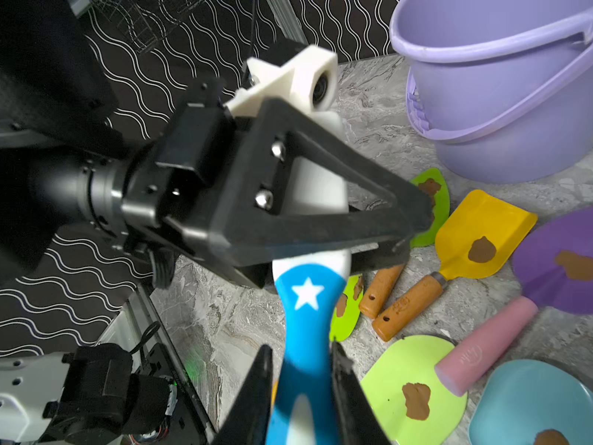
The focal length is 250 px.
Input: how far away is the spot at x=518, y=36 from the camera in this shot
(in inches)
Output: 6.1
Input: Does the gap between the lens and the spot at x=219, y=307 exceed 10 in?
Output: yes
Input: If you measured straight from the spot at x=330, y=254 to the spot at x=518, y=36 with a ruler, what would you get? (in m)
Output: 0.187
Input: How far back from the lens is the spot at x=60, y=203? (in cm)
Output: 12.3
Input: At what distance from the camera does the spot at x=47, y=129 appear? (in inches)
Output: 4.3
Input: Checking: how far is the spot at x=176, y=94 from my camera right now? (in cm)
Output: 54.8
